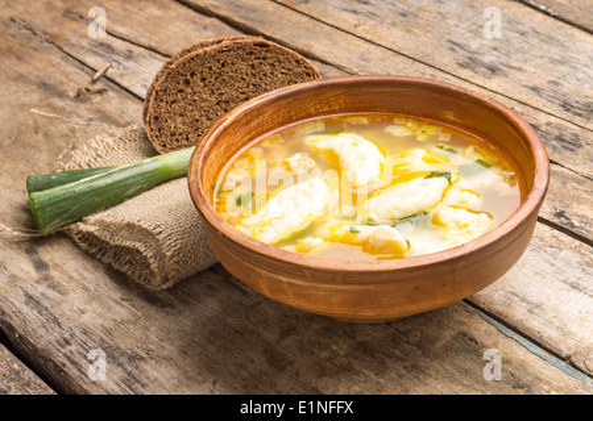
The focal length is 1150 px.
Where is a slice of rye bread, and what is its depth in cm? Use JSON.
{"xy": [216, 86], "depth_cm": 76.2}
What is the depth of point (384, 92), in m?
0.677
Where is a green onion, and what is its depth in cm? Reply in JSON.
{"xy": [102, 188], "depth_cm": 69.5}
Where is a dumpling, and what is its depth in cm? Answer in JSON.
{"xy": [289, 211], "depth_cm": 60.9}
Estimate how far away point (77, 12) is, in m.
0.961
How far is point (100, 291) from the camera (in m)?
0.654
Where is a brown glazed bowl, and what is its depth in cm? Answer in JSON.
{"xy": [381, 275], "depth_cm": 54.4}
